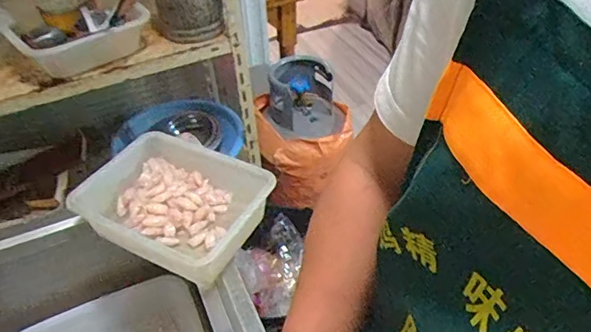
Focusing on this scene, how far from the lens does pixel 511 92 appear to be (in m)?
0.231

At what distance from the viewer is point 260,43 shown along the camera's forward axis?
1.383m

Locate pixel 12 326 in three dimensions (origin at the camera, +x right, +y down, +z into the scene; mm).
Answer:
(-509, 288, 866)

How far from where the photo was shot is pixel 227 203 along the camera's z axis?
2.787ft

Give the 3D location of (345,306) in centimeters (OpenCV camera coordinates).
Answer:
(4.4, 12.5, 42.7)

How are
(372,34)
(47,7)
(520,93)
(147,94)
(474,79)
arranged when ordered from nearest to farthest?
(520,93) → (474,79) → (47,7) → (147,94) → (372,34)

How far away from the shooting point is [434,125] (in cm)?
29.7

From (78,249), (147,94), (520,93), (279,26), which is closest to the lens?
(520,93)

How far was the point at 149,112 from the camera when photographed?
4.150ft

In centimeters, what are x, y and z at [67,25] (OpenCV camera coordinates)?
(-46.5, -28.6, 98.5)

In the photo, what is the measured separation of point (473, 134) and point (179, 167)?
0.701 m

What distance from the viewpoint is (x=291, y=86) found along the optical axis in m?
1.388

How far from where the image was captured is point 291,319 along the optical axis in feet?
1.401

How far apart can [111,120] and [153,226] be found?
514 millimetres

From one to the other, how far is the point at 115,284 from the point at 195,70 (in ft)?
1.832

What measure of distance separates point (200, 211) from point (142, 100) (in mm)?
542

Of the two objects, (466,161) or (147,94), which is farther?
(147,94)

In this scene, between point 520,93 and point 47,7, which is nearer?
point 520,93

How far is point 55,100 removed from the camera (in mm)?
907

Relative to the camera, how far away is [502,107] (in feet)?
0.771

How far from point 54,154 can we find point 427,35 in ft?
3.607

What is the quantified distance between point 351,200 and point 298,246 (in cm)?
88.2

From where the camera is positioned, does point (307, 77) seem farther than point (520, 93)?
Yes
